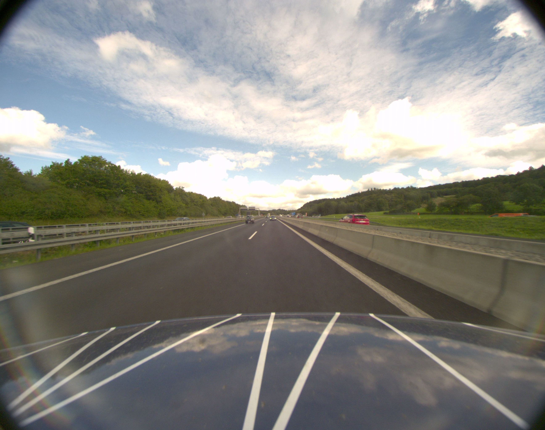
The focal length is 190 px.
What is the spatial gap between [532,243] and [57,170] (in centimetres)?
6185

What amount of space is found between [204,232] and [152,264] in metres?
13.8

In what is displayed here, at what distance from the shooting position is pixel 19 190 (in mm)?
27245

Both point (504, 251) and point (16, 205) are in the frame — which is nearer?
point (504, 251)

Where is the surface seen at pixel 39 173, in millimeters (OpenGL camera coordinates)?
(-45649, 8570, -37274)

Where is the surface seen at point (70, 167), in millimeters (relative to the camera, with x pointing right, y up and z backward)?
(-38493, 9382, -36258)

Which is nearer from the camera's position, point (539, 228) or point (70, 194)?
point (539, 228)

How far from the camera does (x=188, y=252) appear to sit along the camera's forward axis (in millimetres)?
9246

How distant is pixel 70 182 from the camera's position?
119ft

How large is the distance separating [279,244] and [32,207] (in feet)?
121

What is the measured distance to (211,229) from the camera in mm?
24590

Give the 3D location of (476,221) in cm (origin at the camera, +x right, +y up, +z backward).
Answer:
(2473, -56, -2331)

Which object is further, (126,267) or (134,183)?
(134,183)

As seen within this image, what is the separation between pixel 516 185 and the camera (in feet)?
224

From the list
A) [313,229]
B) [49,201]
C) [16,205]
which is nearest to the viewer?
[313,229]

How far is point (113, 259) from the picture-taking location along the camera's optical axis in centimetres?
795

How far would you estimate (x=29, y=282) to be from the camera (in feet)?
17.3

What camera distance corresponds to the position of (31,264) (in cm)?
766

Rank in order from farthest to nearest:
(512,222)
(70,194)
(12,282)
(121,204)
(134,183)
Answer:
(134,183) → (121,204) → (70,194) → (512,222) → (12,282)

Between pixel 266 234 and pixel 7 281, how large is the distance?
13498mm

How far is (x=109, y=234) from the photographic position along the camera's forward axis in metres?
13.1

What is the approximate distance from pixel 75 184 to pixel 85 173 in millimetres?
4153

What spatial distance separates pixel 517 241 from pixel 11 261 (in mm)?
26939
